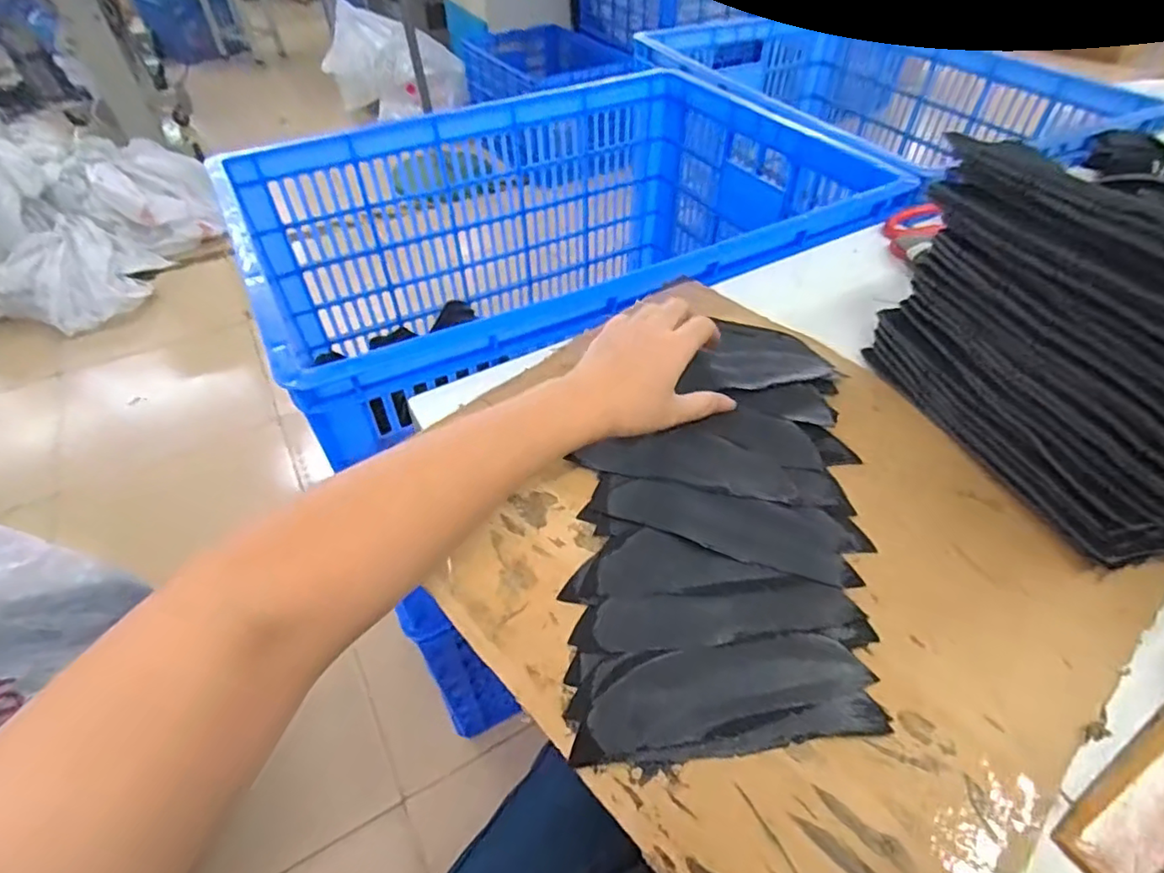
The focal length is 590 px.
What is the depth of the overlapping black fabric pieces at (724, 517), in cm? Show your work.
Opposite edges: (724, 320), (724, 756)
Real span ≈ 27.6 cm
Span in the image = 756 - 320 = 436 px
Depth = focal length * real span / span in the image = 590 * 27.6 / 436 = 37.3 cm
